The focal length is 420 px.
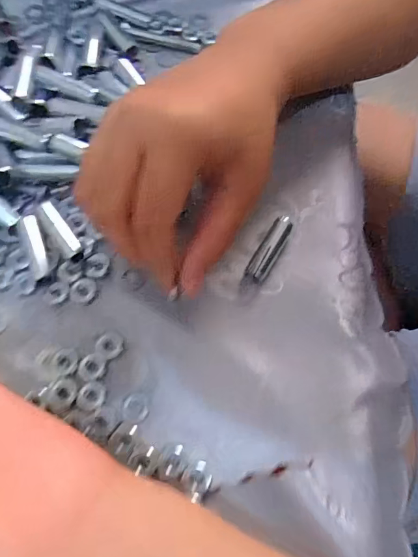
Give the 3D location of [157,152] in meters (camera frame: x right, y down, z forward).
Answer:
(-0.021, -0.050, 0.169)

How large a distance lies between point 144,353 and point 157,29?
232mm

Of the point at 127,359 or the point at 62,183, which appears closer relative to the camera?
the point at 127,359

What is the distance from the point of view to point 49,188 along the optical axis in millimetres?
249

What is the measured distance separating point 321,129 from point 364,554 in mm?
242

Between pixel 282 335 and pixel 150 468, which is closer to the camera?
pixel 150 468

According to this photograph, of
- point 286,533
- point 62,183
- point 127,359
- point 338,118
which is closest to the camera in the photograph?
point 286,533

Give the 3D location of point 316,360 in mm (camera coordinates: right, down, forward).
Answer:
(57, 43, 223)

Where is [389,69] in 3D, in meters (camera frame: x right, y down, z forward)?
(0.129, -0.150, 0.305)

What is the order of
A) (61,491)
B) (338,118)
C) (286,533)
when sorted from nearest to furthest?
(61,491) < (286,533) < (338,118)

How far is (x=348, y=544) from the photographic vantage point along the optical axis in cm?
19.3

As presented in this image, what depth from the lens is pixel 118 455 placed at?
0.200 m

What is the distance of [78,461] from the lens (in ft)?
0.394

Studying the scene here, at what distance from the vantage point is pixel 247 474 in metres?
0.201

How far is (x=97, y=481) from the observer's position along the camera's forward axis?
0.118 m

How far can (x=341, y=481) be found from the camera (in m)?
0.203

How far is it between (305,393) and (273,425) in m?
0.023

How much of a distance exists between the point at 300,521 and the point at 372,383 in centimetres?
7.8

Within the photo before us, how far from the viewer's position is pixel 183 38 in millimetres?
304

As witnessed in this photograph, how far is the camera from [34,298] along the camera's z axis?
0.232 m

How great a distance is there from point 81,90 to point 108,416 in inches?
7.38

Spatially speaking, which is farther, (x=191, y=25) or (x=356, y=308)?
(x=191, y=25)

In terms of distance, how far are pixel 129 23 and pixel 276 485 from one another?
307mm
